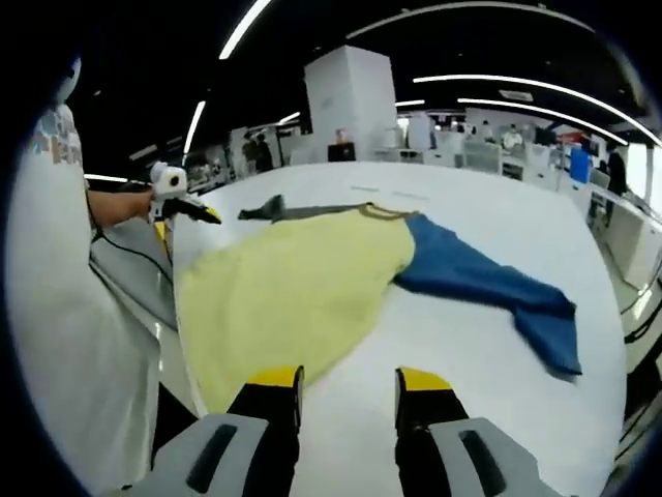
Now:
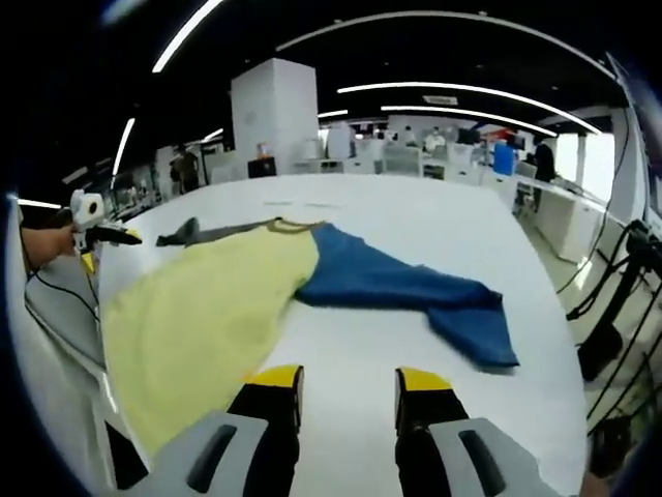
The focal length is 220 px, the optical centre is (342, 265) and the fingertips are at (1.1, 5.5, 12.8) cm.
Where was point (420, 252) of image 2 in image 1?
[506, 252]
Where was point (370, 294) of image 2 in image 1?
[464, 288]
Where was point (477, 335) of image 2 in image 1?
[552, 341]
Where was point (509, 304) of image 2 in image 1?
[580, 316]
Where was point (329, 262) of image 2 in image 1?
[425, 252]
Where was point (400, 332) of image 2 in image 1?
[487, 329]
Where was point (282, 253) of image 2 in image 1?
[378, 237]
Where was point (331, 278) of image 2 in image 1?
[428, 267]
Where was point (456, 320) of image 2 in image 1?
[537, 323]
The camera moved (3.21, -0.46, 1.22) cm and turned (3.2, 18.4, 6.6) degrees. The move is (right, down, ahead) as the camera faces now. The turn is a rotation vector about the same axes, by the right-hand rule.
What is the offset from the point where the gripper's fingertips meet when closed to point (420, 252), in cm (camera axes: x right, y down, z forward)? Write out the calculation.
In image 1: (506, 252)
Lens distortion: too large to triangulate
Depth ≈ 31.3 cm
Right of the camera ≈ 11.6 cm
Down from the camera ≈ -2.0 cm
From the fingertips = (right, down, depth) - fingertips = (11.6, -2.0, 31.3) - (1.1, 5.5, 12.8) = (10.5, -7.5, 18.5) cm
Between the fingers? no
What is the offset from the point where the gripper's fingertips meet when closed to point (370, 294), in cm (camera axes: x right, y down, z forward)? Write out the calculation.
In image 1: (464, 288)
Lens distortion: too large to triangulate
Depth ≈ 22.1 cm
Right of the camera = (x - centre x) × depth / focal length = (370 - 342) × 22.1 / 220 = 2.8 cm
Down from the camera = (y - centre y) × depth / focal length = (294 - 265) × 22.1 / 220 = 2.9 cm
From the fingertips = (right, down, depth) - fingertips = (2.8, 2.9, 22.1) - (1.1, 5.5, 12.8) = (1.7, -2.6, 9.3) cm
Between the fingers? no
